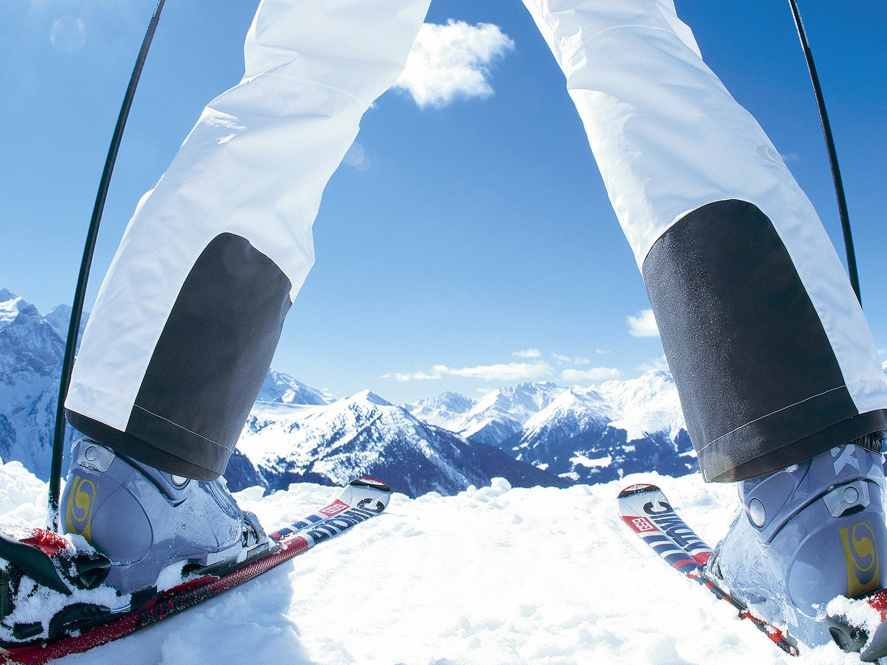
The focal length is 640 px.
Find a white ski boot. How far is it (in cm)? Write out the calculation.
Position in the image: (154, 519)
Endpoints: (63, 492), (265, 551)
Size in pixels = √((265 - 63)² + (551 - 492)²) = 210 px
Real size ≈ 23.1 cm
Depth = focal length · real size / size in pixels = 640 · 23.1 / 210 = 70.4 cm
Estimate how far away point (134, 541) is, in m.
0.694
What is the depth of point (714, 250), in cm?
60.6
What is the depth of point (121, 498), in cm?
68.1
